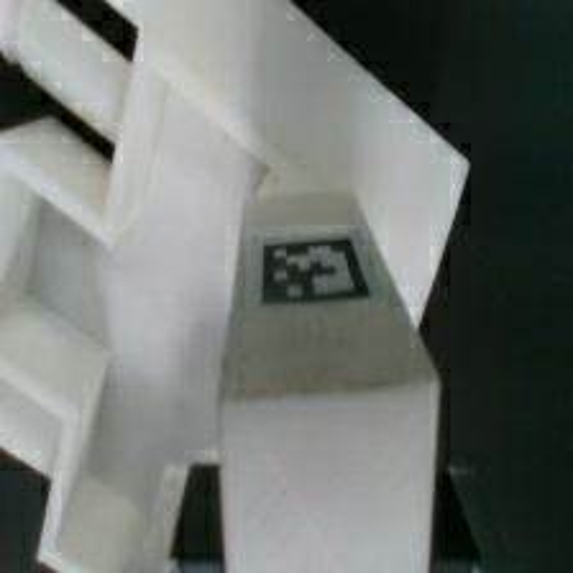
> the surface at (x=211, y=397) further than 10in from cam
no
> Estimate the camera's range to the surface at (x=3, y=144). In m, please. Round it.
0.11m
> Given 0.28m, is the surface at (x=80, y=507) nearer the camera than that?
yes
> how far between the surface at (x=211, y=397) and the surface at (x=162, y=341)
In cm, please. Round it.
2cm
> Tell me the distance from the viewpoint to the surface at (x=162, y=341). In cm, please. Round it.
15cm
